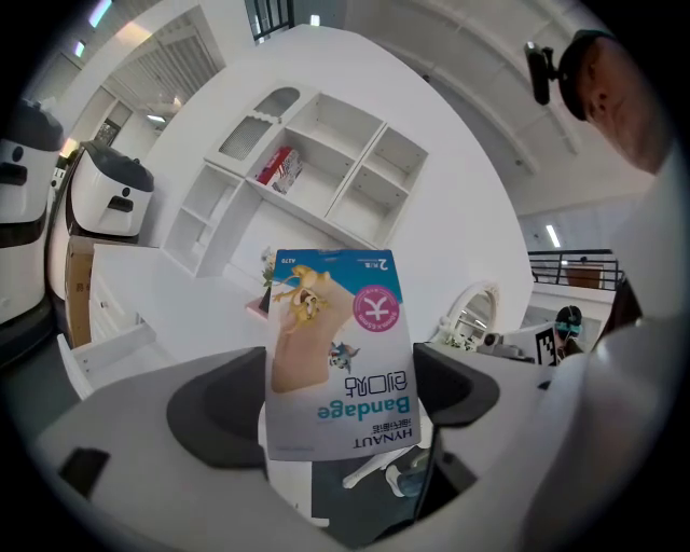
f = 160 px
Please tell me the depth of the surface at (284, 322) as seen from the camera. Estimated at 9.7 cm.
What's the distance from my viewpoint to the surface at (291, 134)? 63.6 cm, roughly.
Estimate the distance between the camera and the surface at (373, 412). 7.7 cm.
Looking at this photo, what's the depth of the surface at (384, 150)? That's 83.5 cm.
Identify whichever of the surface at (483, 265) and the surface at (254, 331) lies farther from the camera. The surface at (483, 265) is deeper.
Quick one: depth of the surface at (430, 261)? Close to 98.3 cm.
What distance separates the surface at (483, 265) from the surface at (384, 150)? That's roughly 111.9 cm.
